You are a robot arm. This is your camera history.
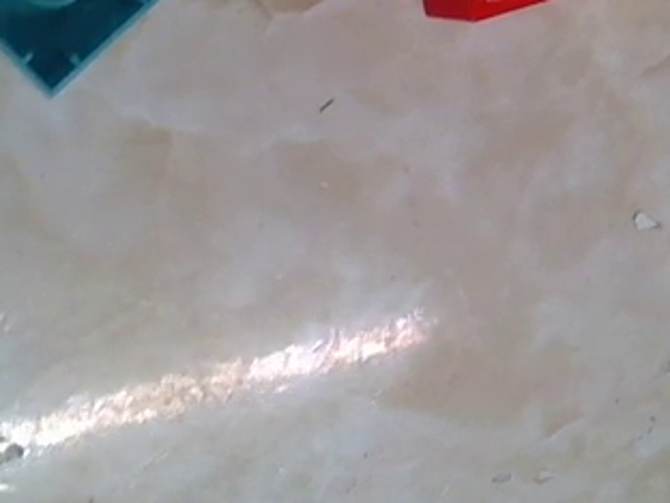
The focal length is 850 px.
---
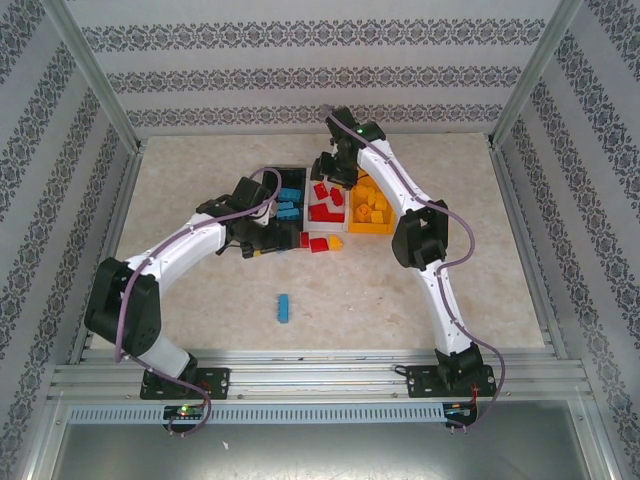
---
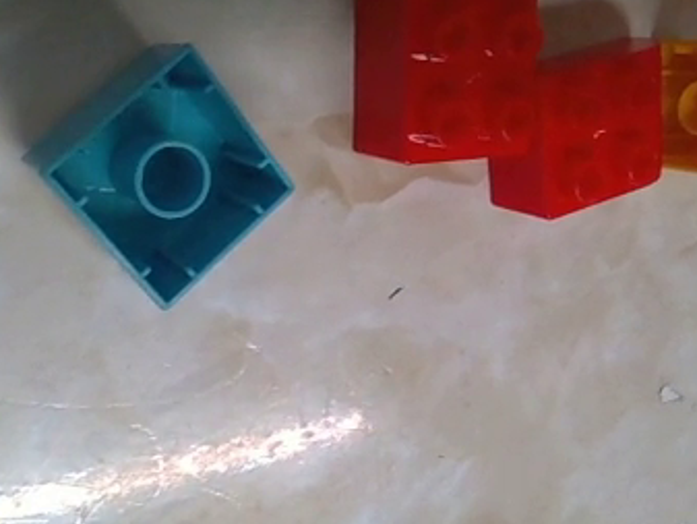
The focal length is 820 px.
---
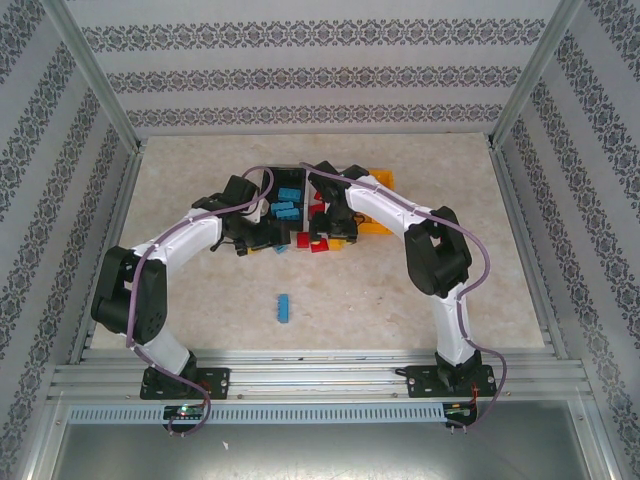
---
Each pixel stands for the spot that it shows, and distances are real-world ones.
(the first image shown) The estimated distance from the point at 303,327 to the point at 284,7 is 3.0 inches.
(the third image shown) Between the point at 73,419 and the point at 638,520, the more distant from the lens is the point at 638,520.
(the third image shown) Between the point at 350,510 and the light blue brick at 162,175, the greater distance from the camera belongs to the point at 350,510.
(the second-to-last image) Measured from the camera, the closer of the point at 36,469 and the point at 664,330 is the point at 36,469.
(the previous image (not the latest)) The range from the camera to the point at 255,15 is 6.2 inches.
